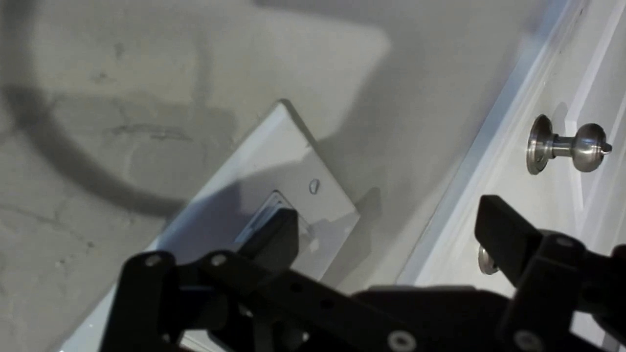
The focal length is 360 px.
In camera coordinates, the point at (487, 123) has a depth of twenty-nine centimetres.
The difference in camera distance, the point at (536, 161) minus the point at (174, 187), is twenty-seven centimetres.
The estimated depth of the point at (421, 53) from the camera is twenty-two centimetres.
